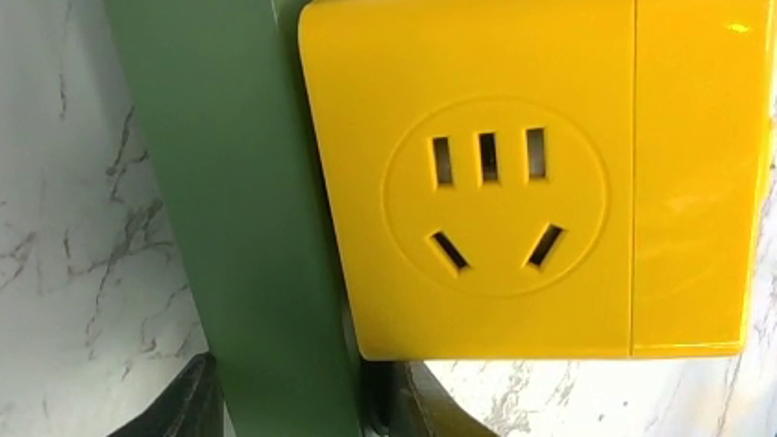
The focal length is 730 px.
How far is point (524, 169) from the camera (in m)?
0.097
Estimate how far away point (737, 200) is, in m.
0.093
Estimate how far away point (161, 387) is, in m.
0.164
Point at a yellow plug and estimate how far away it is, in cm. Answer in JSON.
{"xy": [539, 102], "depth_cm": 9.2}
